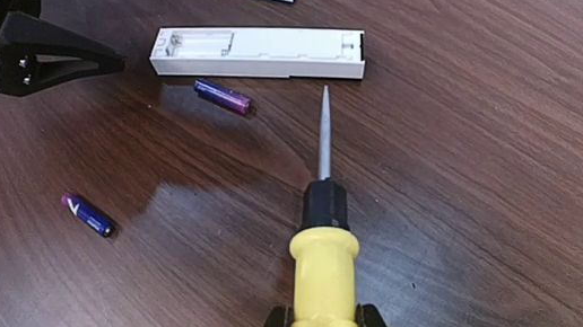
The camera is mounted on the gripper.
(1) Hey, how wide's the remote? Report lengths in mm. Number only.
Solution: 35
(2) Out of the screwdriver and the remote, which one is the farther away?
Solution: remote
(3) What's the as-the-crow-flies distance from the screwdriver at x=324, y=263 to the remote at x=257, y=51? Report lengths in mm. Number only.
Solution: 186
